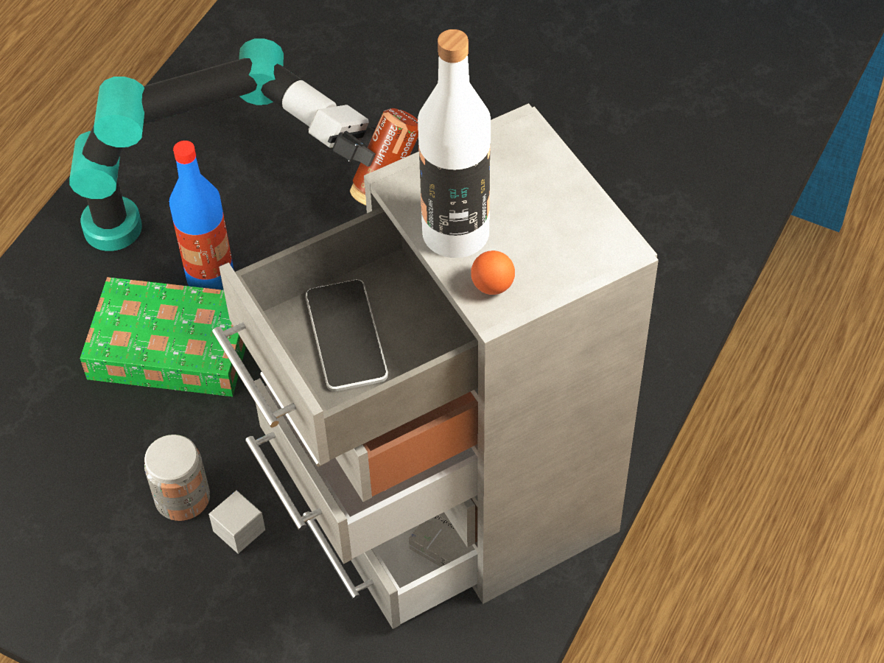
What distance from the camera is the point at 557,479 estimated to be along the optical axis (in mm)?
2165

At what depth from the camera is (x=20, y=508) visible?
7.980 feet

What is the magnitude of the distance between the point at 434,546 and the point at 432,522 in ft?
0.12

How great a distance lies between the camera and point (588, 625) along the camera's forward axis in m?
3.02

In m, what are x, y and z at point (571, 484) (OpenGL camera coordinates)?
(0.168, -0.199, -2.198)

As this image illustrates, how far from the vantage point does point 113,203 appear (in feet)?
8.68

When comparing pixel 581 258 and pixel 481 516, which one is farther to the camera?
pixel 481 516

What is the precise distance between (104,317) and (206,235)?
0.658ft

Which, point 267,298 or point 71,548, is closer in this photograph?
point 267,298

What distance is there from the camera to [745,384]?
130.64 inches

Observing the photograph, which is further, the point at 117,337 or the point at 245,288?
the point at 117,337

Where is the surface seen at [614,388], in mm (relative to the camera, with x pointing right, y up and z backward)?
(211, -70, -2063)

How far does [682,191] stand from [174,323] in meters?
0.85

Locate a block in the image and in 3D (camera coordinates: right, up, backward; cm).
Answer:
[237,521], at (-28.5, -26.6, -235.4)

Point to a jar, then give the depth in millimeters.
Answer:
(177, 477), 2324 millimeters

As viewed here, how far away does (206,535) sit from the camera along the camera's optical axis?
7.881 feet

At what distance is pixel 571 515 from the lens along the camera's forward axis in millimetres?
2269

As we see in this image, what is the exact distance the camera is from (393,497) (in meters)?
2.04

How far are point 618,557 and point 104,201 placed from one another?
115.0 cm
